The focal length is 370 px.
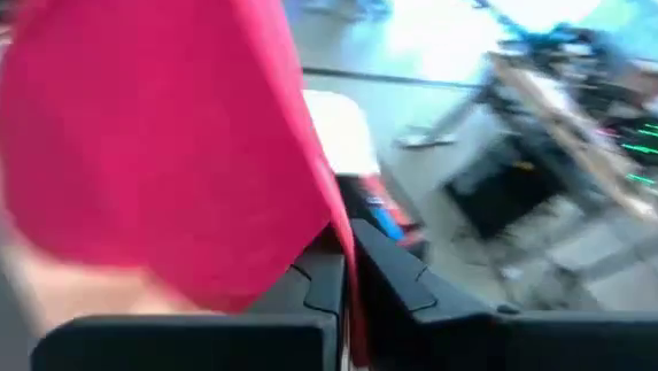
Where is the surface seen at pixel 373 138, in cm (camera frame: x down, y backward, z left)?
(-32.8, -259.5, -30.9)

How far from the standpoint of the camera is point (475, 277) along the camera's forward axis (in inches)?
89.18

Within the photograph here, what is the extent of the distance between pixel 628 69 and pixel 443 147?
145.2cm

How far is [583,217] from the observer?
2366 millimetres

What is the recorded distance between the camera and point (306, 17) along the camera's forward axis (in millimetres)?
3221

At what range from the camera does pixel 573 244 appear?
2.688 m

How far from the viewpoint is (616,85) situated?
2.560m

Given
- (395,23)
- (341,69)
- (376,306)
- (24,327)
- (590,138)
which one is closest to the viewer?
(376,306)

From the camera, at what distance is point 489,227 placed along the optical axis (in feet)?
8.146

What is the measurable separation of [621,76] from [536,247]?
1412 mm

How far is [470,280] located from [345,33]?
7.919 feet

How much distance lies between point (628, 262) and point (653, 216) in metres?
0.856

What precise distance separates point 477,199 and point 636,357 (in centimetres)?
264.1

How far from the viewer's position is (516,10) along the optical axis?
4067mm

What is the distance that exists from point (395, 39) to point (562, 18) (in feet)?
5.636

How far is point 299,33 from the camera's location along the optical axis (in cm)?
298.4

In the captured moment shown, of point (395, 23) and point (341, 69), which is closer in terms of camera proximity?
point (341, 69)

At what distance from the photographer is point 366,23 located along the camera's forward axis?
3909 millimetres

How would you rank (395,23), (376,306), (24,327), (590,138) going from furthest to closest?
(395,23) → (590,138) → (24,327) → (376,306)

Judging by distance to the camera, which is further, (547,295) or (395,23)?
(395,23)

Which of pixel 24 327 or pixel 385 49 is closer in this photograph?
pixel 24 327

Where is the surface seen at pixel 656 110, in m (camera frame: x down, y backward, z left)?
(-0.498, -2.493, -2.181)

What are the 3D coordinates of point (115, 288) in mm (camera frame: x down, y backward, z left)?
(116, -411, 239)
